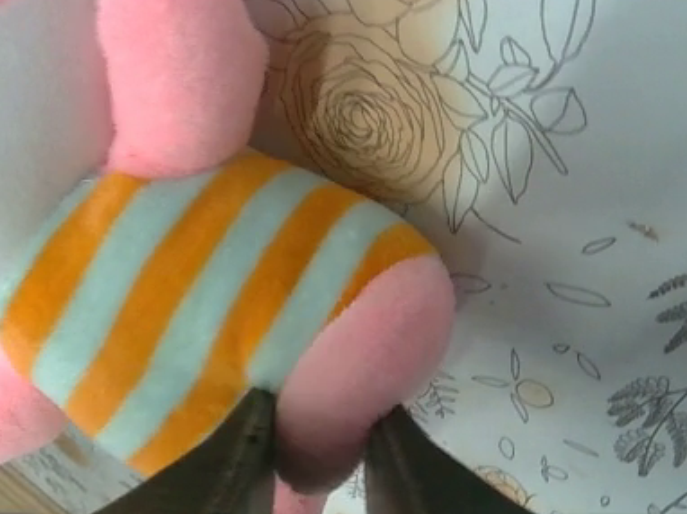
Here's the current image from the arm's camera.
Query: Find the depth of pixel (x=529, y=171). Use centimetres. Format: JSON
Result: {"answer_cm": 13.3}
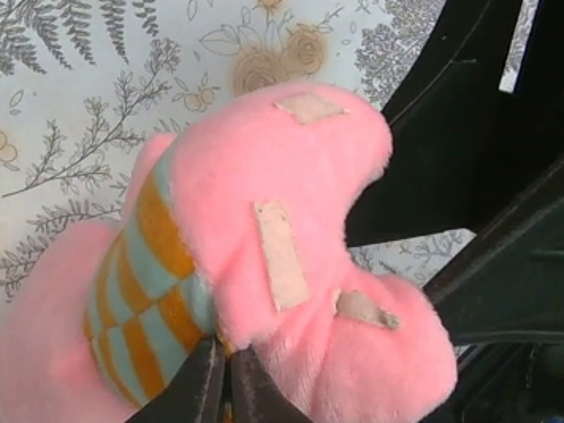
Query: Find the depth of pixel (x=205, y=422). Use centimetres. Format: JSON
Result: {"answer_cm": 9.2}
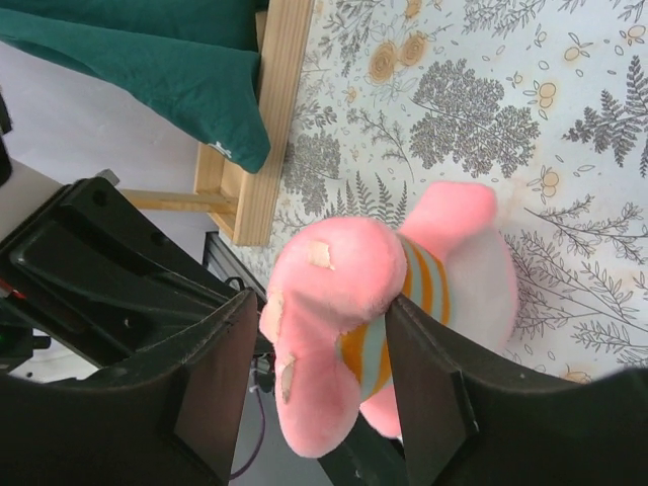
Query: Find the depth of pixel (x=428, y=349). Use centimetres. Format: JSON
Result: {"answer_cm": 8.9}
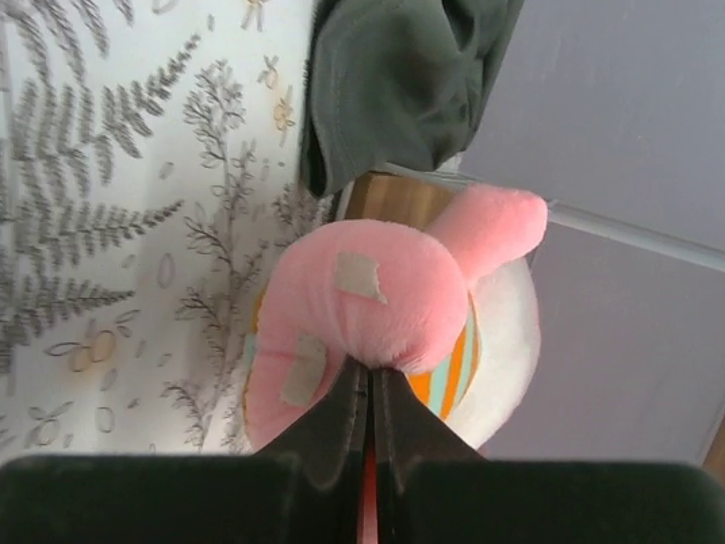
Query: Find the depth of pixel (x=676, y=19). Use centimetres. Format: JSON
Result: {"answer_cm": 37.4}
